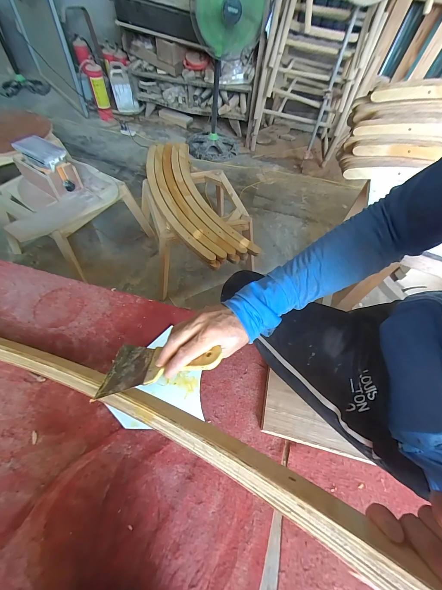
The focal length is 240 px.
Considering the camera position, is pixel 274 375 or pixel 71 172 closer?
pixel 274 375

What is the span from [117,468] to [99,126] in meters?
2.810

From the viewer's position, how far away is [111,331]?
1.698 feet

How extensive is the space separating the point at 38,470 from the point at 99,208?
1074mm

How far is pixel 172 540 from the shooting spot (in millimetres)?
357

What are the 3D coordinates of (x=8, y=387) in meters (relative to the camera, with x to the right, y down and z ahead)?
(-0.390, 0.169, 0.448)

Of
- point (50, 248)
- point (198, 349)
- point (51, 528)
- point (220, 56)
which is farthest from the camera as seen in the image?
point (220, 56)

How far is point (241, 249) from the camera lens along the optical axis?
3.381ft

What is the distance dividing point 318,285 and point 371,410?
181 millimetres

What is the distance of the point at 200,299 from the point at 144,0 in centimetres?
220.4

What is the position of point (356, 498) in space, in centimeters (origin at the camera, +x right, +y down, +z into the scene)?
(22.0, 33.0, 39.7)

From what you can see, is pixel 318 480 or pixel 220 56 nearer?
pixel 318 480

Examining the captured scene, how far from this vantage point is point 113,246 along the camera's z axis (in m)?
1.560

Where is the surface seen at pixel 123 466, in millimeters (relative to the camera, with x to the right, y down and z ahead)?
(-158, 279, 398)

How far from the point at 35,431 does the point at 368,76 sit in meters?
3.001

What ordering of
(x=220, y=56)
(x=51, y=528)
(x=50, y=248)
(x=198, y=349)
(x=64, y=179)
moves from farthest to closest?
(x=220, y=56)
(x=50, y=248)
(x=64, y=179)
(x=51, y=528)
(x=198, y=349)

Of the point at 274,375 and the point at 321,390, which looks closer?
the point at 321,390

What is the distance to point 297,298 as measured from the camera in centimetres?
35.8

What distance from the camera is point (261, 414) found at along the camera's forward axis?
453mm

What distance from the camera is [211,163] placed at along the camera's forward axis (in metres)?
2.199

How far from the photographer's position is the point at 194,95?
227.6cm

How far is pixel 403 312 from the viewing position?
36.2 centimetres

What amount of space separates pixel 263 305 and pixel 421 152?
0.770m
